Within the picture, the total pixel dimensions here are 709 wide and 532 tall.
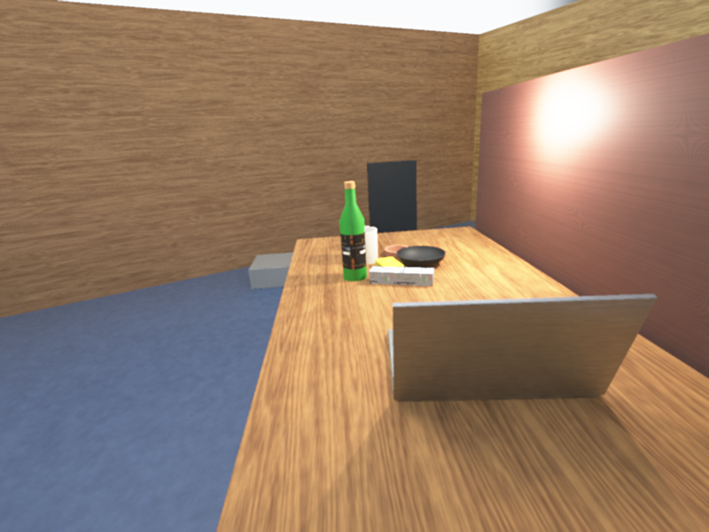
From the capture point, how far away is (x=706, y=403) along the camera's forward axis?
0.596 meters

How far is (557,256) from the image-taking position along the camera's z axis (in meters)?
1.117

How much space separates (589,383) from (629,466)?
0.130 meters

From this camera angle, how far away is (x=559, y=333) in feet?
1.754

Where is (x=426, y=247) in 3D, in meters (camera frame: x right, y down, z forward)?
(0.259, -0.065, 1.342)

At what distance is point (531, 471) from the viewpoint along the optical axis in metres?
0.499

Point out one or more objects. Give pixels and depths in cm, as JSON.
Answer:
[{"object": "bowl", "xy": [421, 254], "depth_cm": 133.8}, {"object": "laptop", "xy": [512, 347], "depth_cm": 55.3}, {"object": "box", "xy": [401, 276], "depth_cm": 111.3}, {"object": "bottle", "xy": [353, 238], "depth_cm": 112.4}]

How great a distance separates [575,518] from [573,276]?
75.1 centimetres

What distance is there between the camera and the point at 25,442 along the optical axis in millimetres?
1896

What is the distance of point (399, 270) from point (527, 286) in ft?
1.193

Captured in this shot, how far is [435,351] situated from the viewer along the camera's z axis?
1.846 feet

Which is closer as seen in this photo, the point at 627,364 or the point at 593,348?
the point at 593,348

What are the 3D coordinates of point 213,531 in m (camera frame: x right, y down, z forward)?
(-0.530, 0.995, 1.405)

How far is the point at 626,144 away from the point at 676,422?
579 millimetres

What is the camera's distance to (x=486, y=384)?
0.607m

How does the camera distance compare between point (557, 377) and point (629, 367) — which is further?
point (629, 367)

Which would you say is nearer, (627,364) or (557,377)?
(557,377)

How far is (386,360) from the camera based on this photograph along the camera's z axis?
75.9cm
